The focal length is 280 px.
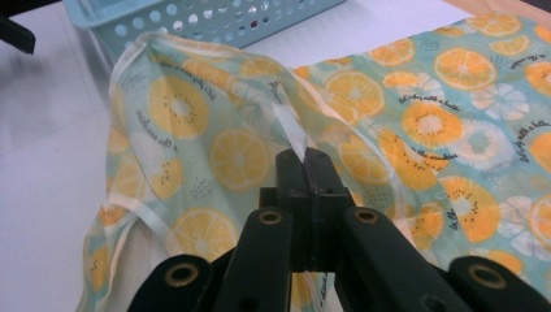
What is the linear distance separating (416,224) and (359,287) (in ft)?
0.488

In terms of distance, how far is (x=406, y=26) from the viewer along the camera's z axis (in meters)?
0.305

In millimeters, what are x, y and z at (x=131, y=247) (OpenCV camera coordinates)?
(-102, 66, 201)

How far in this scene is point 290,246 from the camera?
0.062 metres

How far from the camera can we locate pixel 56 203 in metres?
0.226

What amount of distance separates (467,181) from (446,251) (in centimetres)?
5.8

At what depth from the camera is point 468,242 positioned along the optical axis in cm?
18.3

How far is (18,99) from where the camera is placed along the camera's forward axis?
0.296 m

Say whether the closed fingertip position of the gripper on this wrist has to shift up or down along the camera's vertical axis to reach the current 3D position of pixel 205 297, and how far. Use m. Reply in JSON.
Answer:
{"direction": "down", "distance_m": 0.020}

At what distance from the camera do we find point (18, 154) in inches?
10.10

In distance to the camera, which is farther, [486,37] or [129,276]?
[486,37]

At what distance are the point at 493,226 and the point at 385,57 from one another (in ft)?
0.567

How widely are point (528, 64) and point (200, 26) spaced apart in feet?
0.980

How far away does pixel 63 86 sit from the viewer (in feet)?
0.990

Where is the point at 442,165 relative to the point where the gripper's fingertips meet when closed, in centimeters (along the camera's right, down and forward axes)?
(11.8, 0.1, 10.1)

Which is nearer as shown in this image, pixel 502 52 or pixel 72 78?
pixel 502 52

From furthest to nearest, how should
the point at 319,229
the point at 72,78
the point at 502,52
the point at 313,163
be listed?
the point at 72,78, the point at 502,52, the point at 313,163, the point at 319,229

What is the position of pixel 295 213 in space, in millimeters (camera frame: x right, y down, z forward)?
(6, 17, 81)

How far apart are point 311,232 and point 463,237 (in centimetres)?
15.7

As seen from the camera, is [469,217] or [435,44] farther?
[435,44]

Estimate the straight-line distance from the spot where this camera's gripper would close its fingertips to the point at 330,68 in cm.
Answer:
19.0

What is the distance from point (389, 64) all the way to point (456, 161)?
0.369 feet

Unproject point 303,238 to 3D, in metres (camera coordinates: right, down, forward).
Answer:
(0.008, 0.024, 0.081)

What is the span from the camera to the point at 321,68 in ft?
0.903

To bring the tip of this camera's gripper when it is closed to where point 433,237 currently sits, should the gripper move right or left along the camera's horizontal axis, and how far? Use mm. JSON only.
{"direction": "right", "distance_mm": 96}

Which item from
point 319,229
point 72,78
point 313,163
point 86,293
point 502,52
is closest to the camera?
point 319,229

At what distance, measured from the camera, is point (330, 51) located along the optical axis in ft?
0.964
